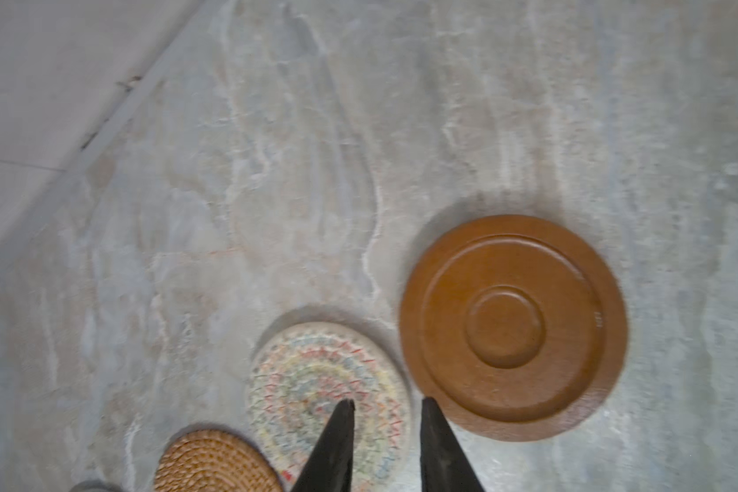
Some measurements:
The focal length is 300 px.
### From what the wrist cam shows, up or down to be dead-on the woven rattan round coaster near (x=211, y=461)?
down

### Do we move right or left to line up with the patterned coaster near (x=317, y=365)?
left

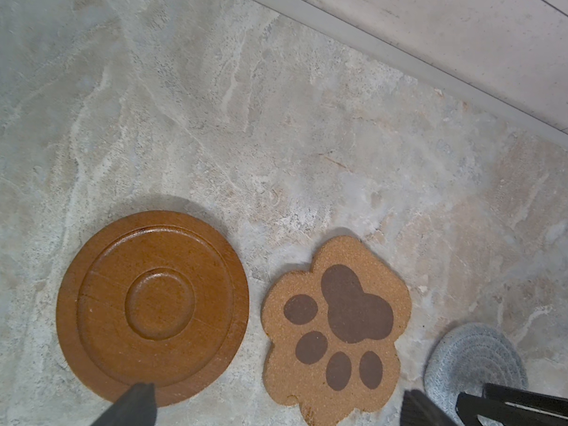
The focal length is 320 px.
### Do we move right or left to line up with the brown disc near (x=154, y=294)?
left

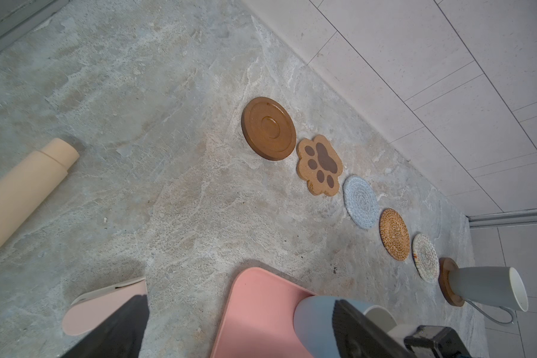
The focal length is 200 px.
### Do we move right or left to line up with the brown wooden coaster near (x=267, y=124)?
right

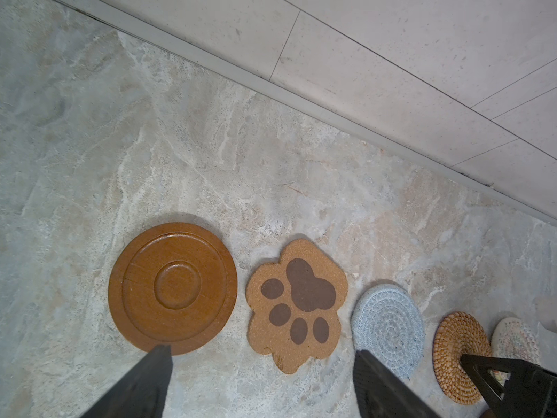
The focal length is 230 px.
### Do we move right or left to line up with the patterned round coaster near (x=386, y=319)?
right

